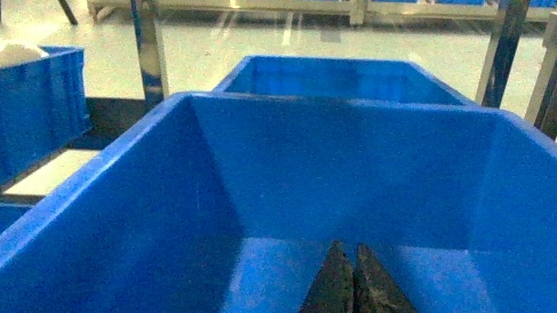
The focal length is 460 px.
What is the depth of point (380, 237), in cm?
53.3
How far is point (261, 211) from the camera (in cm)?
52.6
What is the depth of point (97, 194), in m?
0.28
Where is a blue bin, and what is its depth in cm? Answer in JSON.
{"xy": [339, 79], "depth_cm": 90.3}
